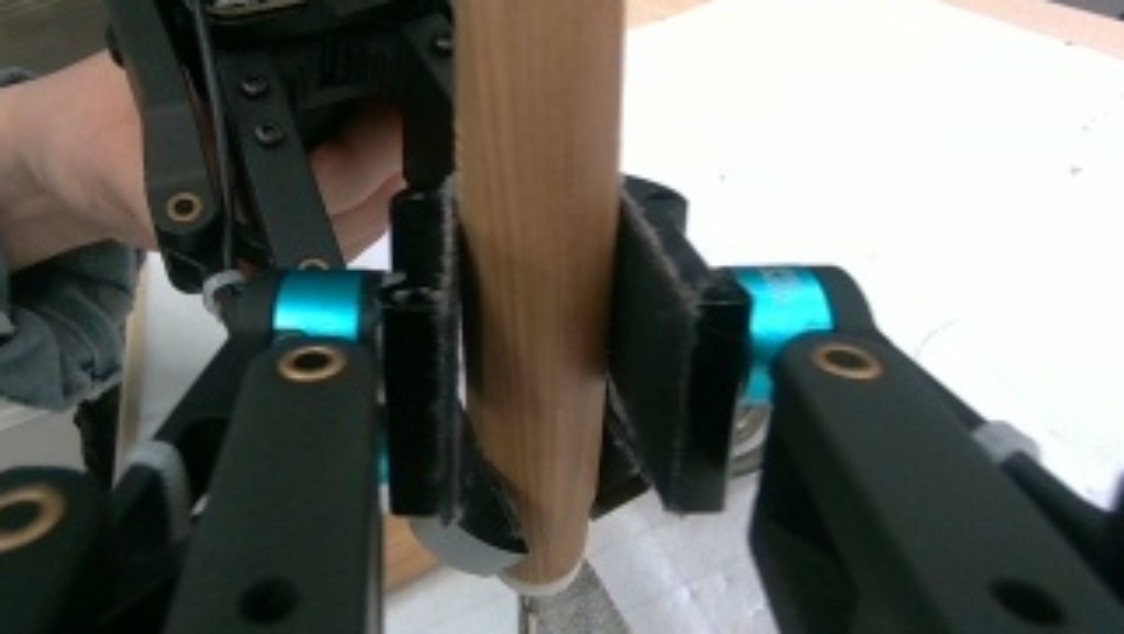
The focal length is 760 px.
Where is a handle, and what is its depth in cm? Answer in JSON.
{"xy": [544, 145], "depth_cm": 8.1}
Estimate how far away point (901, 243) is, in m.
0.31
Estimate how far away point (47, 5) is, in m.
2.33
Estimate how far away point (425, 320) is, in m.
0.07
